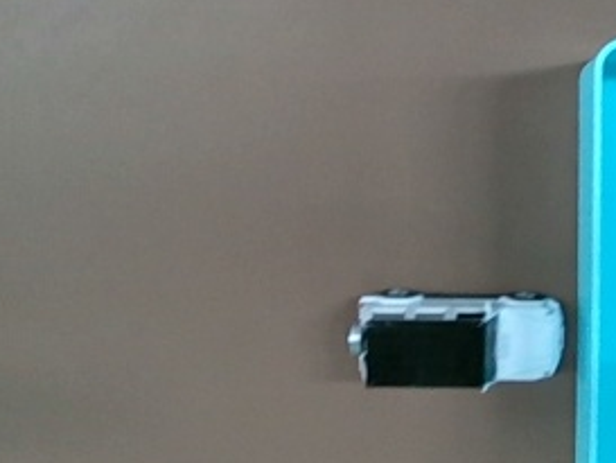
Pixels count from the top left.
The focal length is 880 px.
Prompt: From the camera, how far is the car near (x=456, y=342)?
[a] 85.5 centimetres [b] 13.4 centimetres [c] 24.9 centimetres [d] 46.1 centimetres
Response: d

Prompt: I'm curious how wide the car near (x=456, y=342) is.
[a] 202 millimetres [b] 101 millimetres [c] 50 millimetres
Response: c

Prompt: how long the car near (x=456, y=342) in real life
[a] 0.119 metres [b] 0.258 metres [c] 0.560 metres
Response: a

